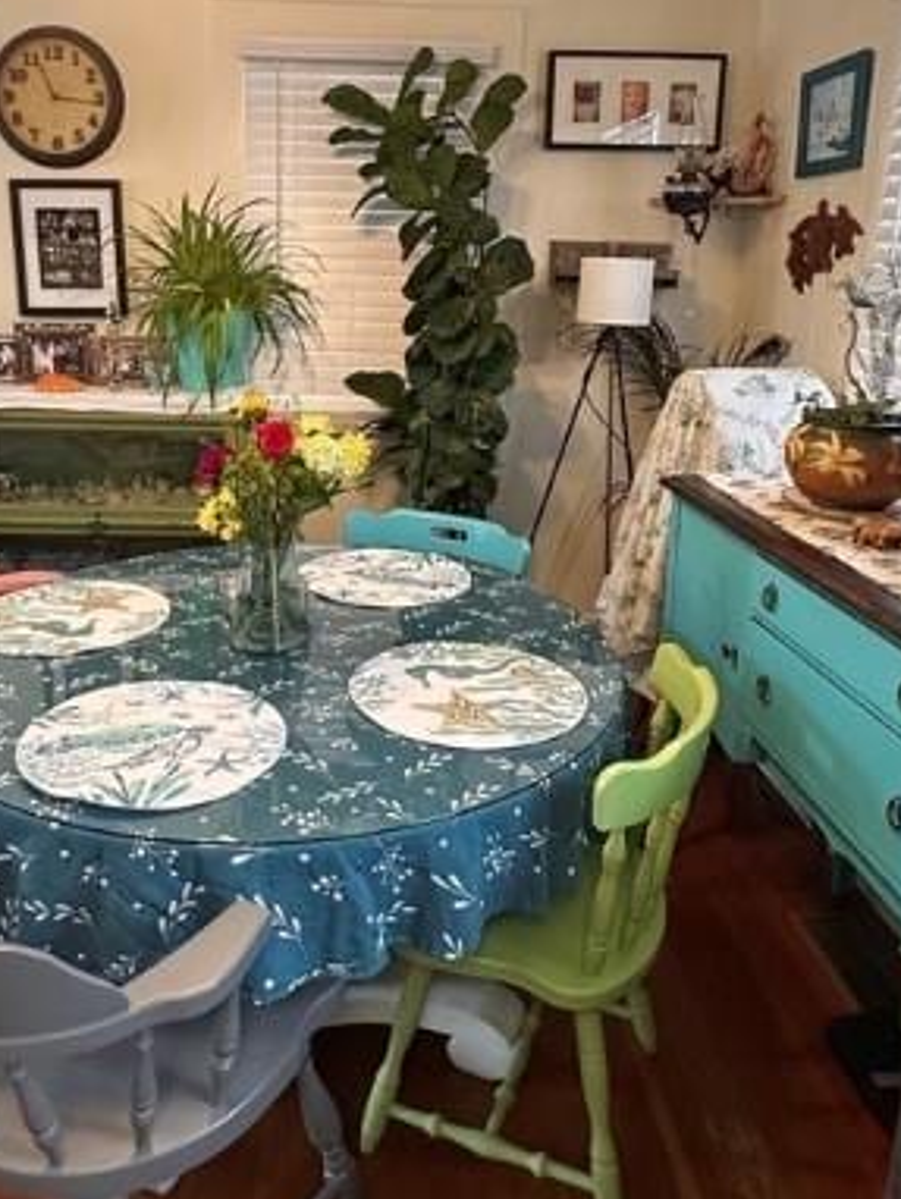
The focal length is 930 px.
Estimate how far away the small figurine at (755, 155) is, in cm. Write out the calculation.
Endpoints: (758, 111), (750, 199)
Actual size: about 27.8 cm
Apparent size = sqrt((758 - 750)^2 + (199 - 111)^2) = 88 px
Depth = focal length * actual size / apparent size = 930 * 27.8 / 88 = 293.8 cm
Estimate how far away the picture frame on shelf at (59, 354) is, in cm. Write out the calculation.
Endpoints: (14, 351), (92, 351)
Actual size: about 25.7 cm
Apparent size = 92 - 14 = 78 px
Depth = focal length * actual size / apparent size = 930 * 25.7 / 78 = 306.4 cm
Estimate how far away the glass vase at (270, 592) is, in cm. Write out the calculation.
Endpoints: (270, 544), (270, 657)
Actual size: about 19.8 cm
Apparent size = 657 - 544 = 113 px
Depth = focal length * actual size / apparent size = 930 * 19.8 / 113 = 163.0 cm
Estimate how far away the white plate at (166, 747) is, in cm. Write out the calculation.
Endpoints: (13, 748), (286, 747)
Actual size: about 38.2 cm
Apparent size = sqrt((286 - 13)^2 + (748 - 747)^2) = 273 px
Depth = focal length * actual size / apparent size = 930 * 38.2 / 273 = 130.1 cm
